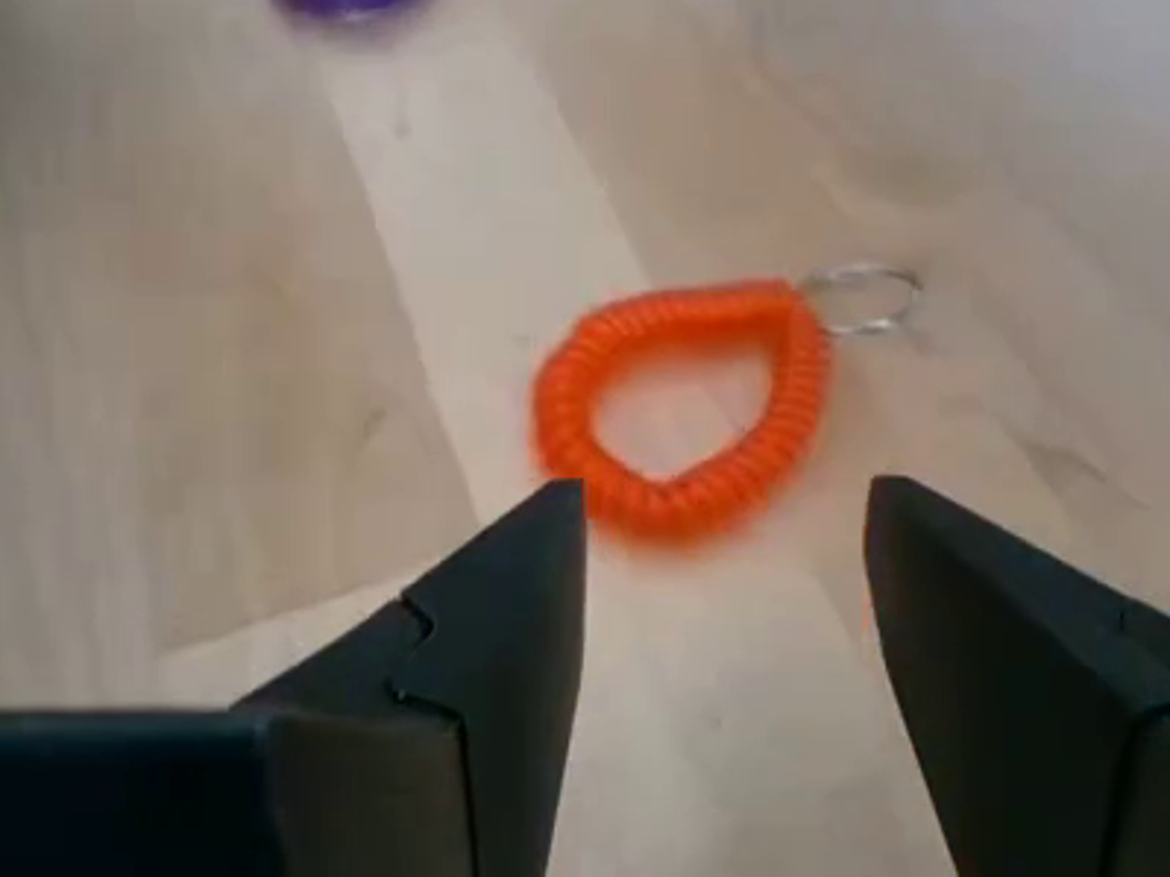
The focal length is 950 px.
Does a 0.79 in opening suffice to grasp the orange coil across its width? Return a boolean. false
